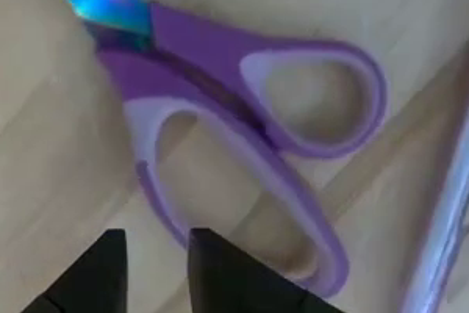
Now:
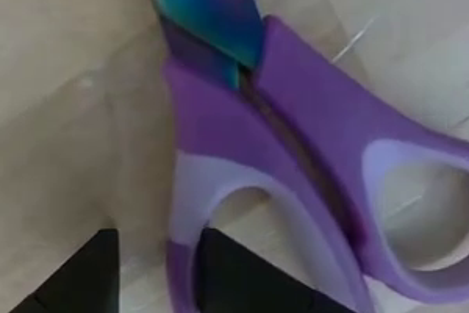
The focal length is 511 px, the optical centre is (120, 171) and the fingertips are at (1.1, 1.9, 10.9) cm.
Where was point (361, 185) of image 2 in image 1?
[247, 87]
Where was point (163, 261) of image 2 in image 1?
[139, 184]
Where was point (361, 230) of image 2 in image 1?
[261, 119]
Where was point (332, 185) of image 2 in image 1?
[230, 95]
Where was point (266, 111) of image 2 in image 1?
[169, 61]
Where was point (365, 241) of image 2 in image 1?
[265, 126]
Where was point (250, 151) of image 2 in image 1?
[165, 87]
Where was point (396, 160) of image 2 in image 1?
[269, 66]
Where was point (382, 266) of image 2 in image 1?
[283, 140]
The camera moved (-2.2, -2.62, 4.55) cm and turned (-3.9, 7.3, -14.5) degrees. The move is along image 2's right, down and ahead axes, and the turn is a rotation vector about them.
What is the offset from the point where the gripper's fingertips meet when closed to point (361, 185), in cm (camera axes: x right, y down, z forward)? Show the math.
In image 1: (247, 87)
Lens distortion: small
Corrected for the turn = (247, 87) rotated by (3.9, -7.3, 14.5) degrees = (202, 80)
Disparity in x = 202 - 361 = -159 px
Pixels from centre = 202 - 120 = 82 px
Depth = (focal length × move right - pixels from centre × move ahead) / disparity = (511 × (-2.2) - 82 × 4.55) / (-159) = (-1124.2 - 373.1) / (-159) = -1497.3 / (-159) = 9.4 cm
Right of the camera = (x - centre x) × depth / focal length = (361 - 120) × 9.4 / 511 = 4.4 cm
Down from the camera = (y - centre y) × depth / focal length = (185 - 171) × 9.4 / 511 = 0.3 cm
From the fingertips = (right, down, depth) - fingertips = (4.4, 0.3, 9.4) - (1.1, 1.9, 10.9) = (3.3, -1.6, -1.5) cm
Between the fingers? no
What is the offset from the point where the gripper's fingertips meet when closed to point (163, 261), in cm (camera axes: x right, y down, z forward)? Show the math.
In image 1: (139, 184)
Lens distortion: small
Corrected for the turn = (139, 184) rotated by (3.9, -7.3, 14.5) degrees = (75, 146)
Disparity in y = 146 - 261 = -115 px
Pixels from centre = 146 - 171 = -25 px
Depth = (focal length × move down - pixels from centre × move ahead) / disparity = (511 × (-2.62) - (-25) × 4.55) / (-115) = (-1338.82 - (-113.75)) / (-115) = -1225.07 / (-115) = 10.7 cm
Right of the camera = (x - centre x) × depth / focal length = (163 - 120) × 10.7 / 511 = 0.9 cm
Down from the camera = (y - centre y) × depth / focal length = (261 - 171) × 10.7 / 511 = 1.9 cm
From the fingertips = (right, down, depth) - fingertips = (0.9, 1.9, 10.7) - (1.1, 1.9, 10.9) = (-0.2, 0.0, -0.2) cm
Between the fingers? yes
